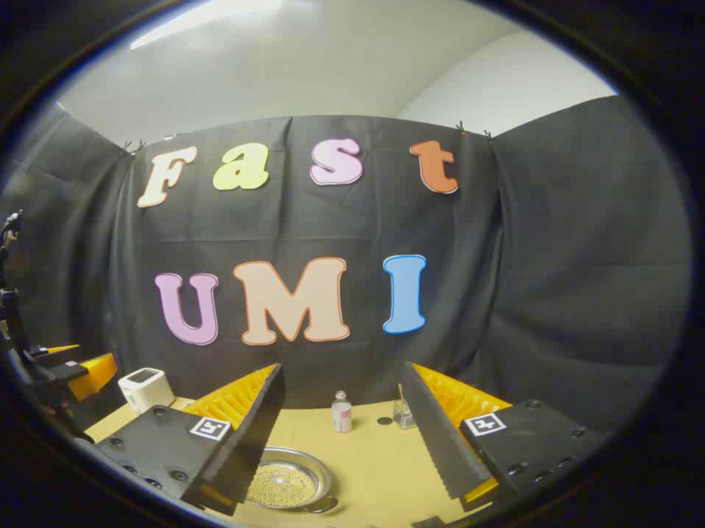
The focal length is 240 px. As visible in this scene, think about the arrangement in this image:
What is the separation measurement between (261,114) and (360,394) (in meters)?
3.771

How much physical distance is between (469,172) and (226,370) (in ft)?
5.592

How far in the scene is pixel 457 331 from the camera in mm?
1082

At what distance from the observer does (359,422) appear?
2.768 feet

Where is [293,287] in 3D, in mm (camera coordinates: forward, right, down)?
(886, -228, 101)

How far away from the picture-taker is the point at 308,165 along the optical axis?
0.925 metres

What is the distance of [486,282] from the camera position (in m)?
1.114

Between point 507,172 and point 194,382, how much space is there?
2079 mm

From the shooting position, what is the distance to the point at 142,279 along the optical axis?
74.7cm

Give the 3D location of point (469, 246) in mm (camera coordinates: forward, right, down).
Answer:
(1081, 589, -105)

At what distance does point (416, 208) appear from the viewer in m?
1.035

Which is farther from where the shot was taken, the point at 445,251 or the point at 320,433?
the point at 445,251

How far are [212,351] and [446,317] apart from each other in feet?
3.518

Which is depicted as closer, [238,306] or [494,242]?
[238,306]

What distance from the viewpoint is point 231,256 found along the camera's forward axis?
867 millimetres

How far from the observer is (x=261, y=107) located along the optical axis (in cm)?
241.8

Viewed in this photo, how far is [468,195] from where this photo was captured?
114.2cm

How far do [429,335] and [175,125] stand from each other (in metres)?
4.034

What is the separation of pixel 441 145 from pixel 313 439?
5.878ft

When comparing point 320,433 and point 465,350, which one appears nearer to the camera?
point 320,433

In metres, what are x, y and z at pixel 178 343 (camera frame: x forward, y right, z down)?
(0.784, -0.775, 0.400)
